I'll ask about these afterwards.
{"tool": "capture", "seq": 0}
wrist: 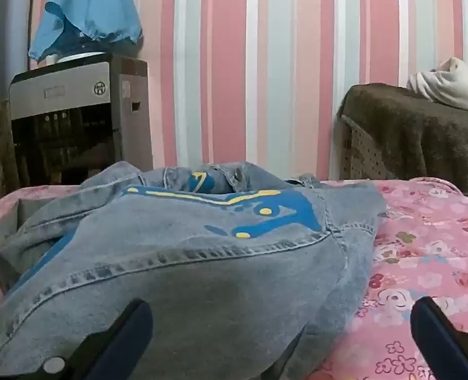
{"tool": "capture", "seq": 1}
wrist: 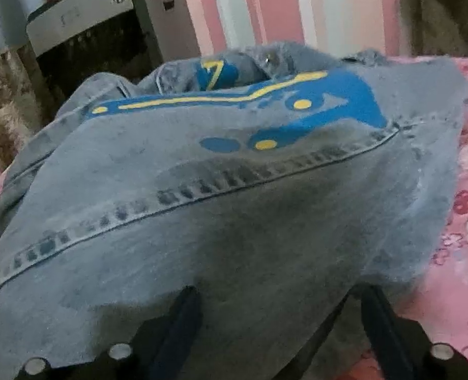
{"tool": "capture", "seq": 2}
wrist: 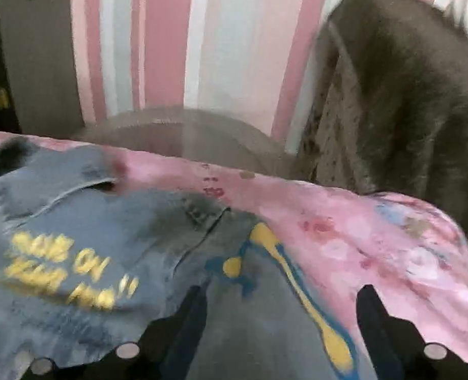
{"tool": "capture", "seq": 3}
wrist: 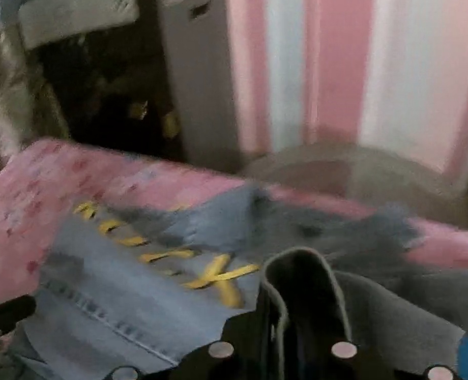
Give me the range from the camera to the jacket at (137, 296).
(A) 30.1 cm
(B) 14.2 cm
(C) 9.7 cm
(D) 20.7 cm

(D) 20.7 cm

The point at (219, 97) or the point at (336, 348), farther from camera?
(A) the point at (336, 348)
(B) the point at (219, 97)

(B) the point at (219, 97)

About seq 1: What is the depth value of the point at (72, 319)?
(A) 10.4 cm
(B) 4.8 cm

(A) 10.4 cm

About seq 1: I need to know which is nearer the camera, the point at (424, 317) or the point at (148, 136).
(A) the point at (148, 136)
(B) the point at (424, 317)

(B) the point at (424, 317)

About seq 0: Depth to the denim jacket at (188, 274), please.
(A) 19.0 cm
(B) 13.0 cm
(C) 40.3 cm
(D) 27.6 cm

(A) 19.0 cm

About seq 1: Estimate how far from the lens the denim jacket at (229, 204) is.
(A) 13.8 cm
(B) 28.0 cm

(A) 13.8 cm

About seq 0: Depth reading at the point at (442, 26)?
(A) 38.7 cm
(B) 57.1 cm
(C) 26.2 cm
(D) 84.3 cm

(D) 84.3 cm

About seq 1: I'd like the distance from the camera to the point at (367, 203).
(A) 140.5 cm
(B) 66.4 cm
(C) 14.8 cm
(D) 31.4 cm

(C) 14.8 cm

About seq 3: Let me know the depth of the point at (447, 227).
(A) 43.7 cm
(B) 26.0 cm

(B) 26.0 cm

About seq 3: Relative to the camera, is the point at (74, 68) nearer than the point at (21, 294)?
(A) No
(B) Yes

(A) No

